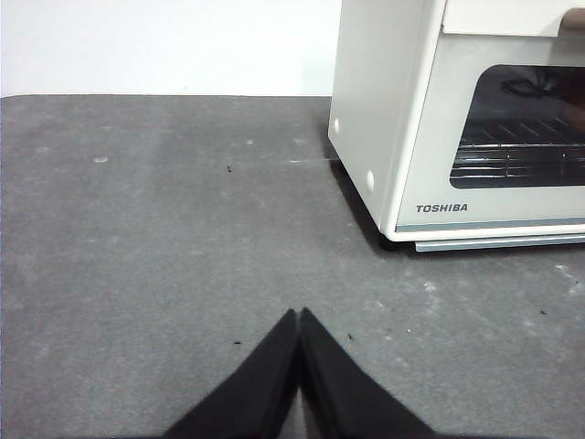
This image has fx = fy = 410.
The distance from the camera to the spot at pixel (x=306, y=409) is 23 cm.
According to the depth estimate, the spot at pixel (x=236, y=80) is 67 cm from the camera.
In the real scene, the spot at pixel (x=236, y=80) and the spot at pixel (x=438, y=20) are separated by 48 cm, point to point.
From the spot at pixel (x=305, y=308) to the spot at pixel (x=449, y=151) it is 15 cm.
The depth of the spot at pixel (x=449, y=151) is 29 cm.
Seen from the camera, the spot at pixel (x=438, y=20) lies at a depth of 24 cm.
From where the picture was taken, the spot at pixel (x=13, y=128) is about 52 cm away.
